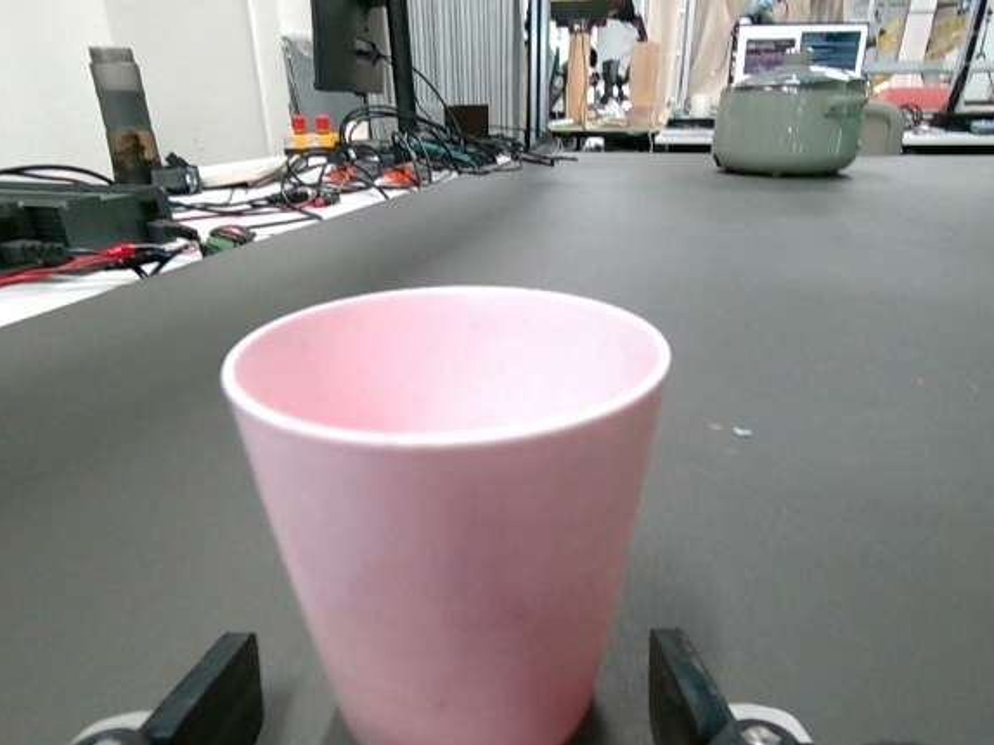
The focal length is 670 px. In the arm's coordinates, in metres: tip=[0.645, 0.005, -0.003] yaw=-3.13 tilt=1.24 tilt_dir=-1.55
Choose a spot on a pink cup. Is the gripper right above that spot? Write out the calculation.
Pink cup: pixel (447, 440)
Going straight down, the gripper lands at: (458, 677)
Gap right in the picture ~ 0.006 m
Gap up in the picture ~ -0.049 m, ignoring height (the point only appears above the landing spot because of the viewpoint)
Picture right, in the arm's axes = (cos(yaw), sin(yaw)) = (cos(-3.13), sin(-3.13)) = (-1.000, -0.012)
Picture up, in the arm's axes = (-sin(yaw), cos(yaw)) = (0.012, -1.000)
Move = gap right * picture right + gap up * picture up = 0.006 * (-1.000, -0.012) + (-0.049) * (0.012, -1.000) = (-0.007, 0.049) m
Target = tip + move = (0.645, 0.005) + (-0.007, 0.049) = (0.638, 0.054) m
Length of the move = sqrt((-0.007)**2 + 0.049**2) = 0.049 m
Lined up (within 0.02 m)? 0.049 >= 0.02, so no
